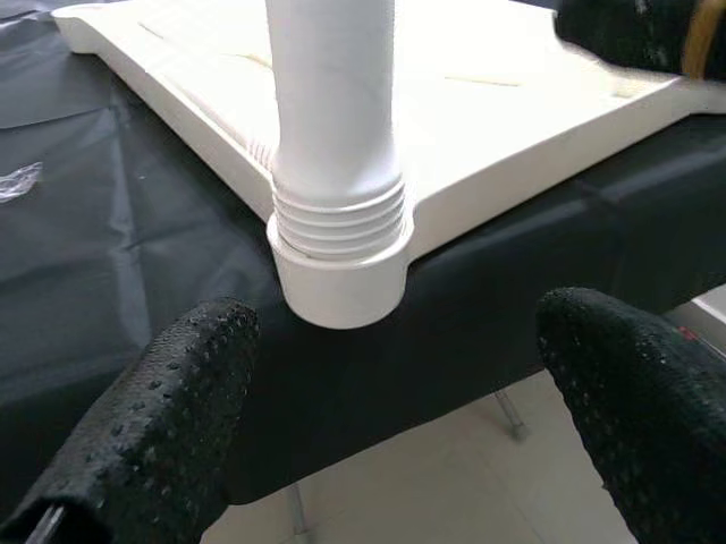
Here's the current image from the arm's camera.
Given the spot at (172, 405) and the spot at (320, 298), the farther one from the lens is the spot at (320, 298).
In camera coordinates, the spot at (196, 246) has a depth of 0.230 m.
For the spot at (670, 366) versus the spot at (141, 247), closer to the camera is the spot at (670, 366).
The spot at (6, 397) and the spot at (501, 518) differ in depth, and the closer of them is the spot at (6, 397).
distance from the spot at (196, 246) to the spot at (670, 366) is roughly 0.210 m
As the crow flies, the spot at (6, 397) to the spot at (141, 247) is 0.088 m.
